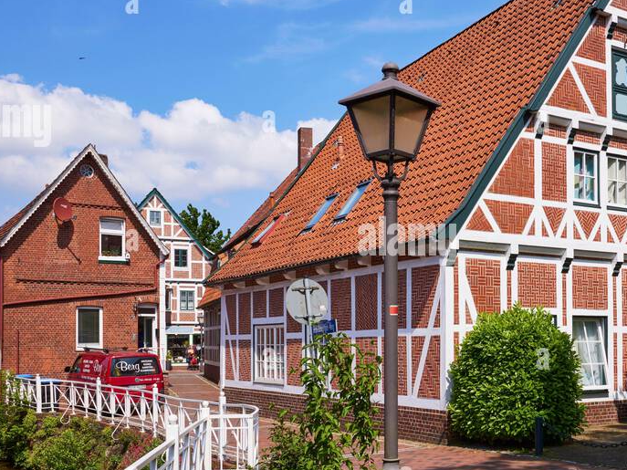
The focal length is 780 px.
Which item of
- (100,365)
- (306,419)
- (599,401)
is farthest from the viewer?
(100,365)

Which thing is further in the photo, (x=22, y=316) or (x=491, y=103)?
(x=22, y=316)

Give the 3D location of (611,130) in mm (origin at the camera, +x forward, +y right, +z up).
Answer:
(18028, 7130, 2505)

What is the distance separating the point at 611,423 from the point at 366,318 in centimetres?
631

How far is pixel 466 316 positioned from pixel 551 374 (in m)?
2.23

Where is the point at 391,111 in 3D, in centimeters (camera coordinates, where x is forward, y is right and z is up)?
(630, 63, 99)

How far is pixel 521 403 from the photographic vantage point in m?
14.2

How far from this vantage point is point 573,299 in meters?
17.5

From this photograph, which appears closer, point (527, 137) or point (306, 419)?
point (306, 419)

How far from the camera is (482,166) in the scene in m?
16.3

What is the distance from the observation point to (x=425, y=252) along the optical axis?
53.1 feet

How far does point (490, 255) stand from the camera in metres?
16.4

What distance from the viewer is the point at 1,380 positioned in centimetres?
2553

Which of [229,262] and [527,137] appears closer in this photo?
[527,137]

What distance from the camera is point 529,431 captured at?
557 inches

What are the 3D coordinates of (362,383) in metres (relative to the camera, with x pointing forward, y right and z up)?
(5.87, 0.38, -1.14)

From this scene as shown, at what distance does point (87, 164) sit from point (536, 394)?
19.3 meters

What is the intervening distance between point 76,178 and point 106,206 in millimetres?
1372

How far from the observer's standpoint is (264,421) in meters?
22.0

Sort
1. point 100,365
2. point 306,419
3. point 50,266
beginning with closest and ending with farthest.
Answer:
point 306,419, point 100,365, point 50,266

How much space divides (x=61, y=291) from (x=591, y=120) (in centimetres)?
1840

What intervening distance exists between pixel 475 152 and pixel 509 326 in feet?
14.3

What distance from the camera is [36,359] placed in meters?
26.6
